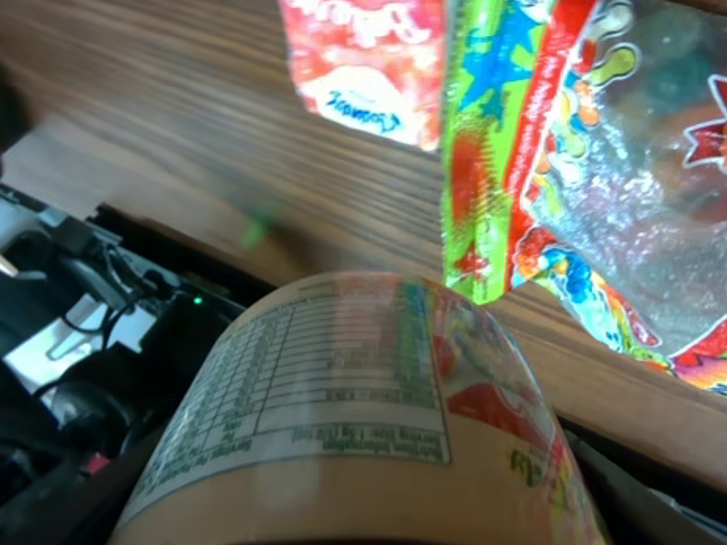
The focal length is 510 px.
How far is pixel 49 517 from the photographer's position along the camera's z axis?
0.222 ft

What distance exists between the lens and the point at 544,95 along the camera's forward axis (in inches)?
5.28

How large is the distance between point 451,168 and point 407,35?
0.05 metres

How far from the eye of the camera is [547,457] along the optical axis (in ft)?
0.22

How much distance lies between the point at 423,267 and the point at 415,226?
31mm

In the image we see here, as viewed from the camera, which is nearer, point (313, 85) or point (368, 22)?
point (368, 22)

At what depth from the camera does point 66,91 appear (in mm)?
317

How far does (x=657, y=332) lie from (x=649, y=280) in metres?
0.02

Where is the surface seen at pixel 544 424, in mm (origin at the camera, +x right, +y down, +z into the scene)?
(25, 21, 71)

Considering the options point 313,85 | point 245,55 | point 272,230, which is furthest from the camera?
point 272,230

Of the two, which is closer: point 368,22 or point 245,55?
point 368,22

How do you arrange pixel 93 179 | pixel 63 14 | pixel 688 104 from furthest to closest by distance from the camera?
pixel 93 179 > pixel 63 14 > pixel 688 104

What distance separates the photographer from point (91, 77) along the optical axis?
288 millimetres

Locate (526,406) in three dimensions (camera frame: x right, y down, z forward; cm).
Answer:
(2.3, 1.9, 7.2)

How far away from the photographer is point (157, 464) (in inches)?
2.74

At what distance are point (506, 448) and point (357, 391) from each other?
2.0 cm

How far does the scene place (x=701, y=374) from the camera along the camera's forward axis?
0.563 feet

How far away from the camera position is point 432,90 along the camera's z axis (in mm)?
145

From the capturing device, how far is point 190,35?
8.59 inches

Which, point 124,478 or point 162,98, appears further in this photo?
point 162,98

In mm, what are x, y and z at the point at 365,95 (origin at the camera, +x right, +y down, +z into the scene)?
(1, -54, 155)

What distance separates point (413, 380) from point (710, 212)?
10.6 cm
